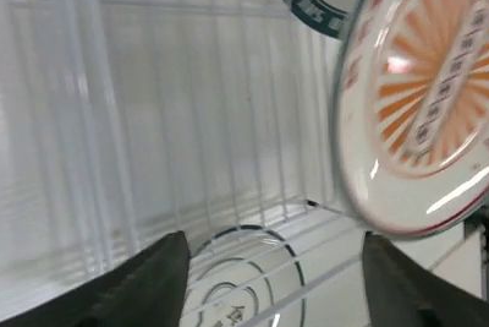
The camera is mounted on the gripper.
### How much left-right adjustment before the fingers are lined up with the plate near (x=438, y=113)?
Around 0.088 m right.

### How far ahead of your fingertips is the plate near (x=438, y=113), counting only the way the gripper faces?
0.119 m ahead.

